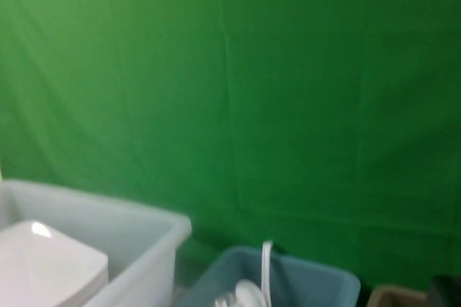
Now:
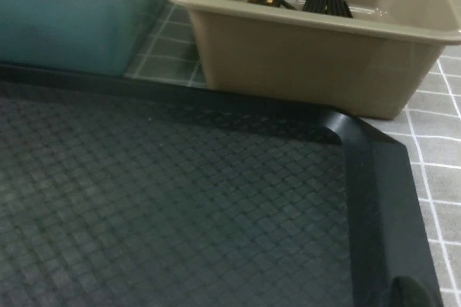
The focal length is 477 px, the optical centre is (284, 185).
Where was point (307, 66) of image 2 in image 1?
out of view
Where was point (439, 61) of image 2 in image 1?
out of view
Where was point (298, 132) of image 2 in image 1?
out of view
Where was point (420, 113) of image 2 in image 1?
out of view
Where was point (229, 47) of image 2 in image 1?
out of view
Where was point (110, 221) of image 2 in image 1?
out of view
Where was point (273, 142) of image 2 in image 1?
out of view
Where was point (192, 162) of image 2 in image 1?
out of view
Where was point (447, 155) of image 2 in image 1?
out of view
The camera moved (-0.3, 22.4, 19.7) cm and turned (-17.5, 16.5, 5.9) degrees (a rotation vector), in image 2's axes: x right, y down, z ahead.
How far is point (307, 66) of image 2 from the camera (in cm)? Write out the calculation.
In image 1: out of view, so can't triangulate
Depth by eye ≈ 36.7 cm
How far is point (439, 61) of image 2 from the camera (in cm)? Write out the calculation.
In image 1: out of view, so can't triangulate
Depth by eye ≈ 50.4 cm
